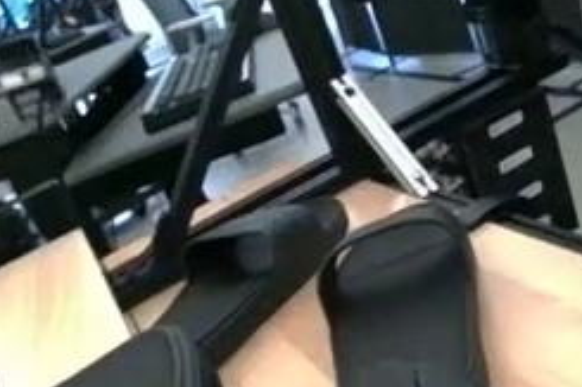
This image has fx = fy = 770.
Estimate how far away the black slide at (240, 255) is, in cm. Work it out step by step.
Physical span ~ 8.3 cm
Opposite edges: (214, 228), (283, 300)
Apparent span = sqrt((283 - 214)**2 + (300 - 228)**2) = 100 px
Distance = focal length * physical span / apparent span = 770 * 8.3 / 100 = 63.9 cm
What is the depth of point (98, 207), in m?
1.022
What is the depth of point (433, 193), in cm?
69.6
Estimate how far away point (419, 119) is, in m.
0.824
